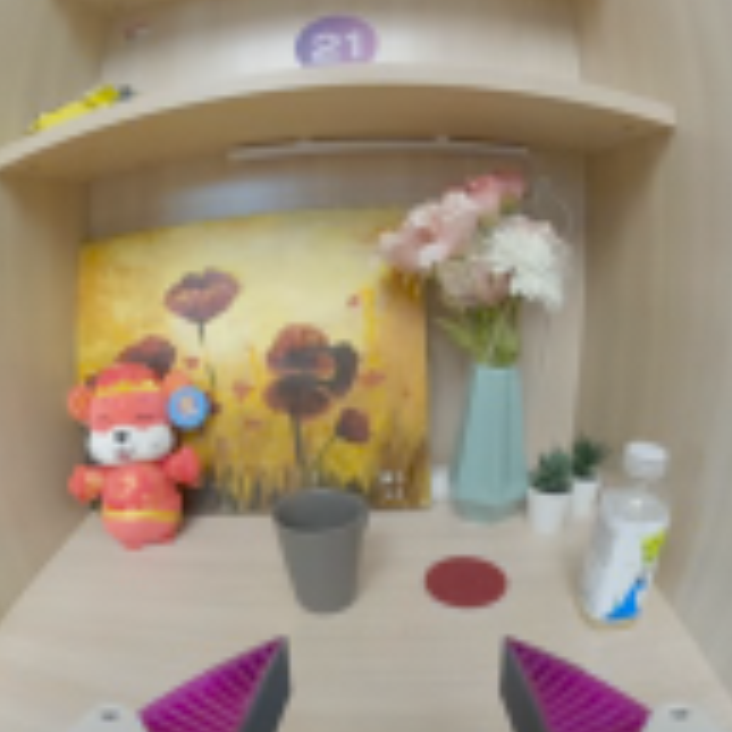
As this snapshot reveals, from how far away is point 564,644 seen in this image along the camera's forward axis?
376 mm

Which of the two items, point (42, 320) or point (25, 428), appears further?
point (42, 320)

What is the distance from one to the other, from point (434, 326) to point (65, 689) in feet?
2.063

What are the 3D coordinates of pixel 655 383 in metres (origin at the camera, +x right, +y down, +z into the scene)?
(0.318, 0.007, 0.484)

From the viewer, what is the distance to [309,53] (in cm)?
62.1

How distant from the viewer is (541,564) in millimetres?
507

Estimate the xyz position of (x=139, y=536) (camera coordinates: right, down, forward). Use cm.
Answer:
(-28.5, 19.9, 54.4)

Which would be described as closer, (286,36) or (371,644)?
(371,644)

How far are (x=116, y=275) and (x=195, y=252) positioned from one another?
0.415 feet

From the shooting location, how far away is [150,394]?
0.568m

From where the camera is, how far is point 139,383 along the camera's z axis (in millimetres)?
567

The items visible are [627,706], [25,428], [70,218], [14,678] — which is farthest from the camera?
[70,218]

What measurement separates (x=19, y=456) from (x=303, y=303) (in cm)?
41.5

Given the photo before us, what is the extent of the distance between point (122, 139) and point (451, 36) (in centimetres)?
47.6

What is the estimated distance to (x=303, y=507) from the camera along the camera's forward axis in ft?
1.581

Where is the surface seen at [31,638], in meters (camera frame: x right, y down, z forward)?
(-0.364, 0.265, 0.374)

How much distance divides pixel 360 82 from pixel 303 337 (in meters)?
0.332

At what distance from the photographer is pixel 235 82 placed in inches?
15.95

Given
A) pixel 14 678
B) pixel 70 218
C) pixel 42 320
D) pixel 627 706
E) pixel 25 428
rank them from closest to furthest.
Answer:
pixel 627 706
pixel 14 678
pixel 25 428
pixel 42 320
pixel 70 218

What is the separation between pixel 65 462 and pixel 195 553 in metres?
0.246

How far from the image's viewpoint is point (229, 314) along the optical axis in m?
0.638

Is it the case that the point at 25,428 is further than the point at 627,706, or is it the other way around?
the point at 25,428

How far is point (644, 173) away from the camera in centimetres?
48.0
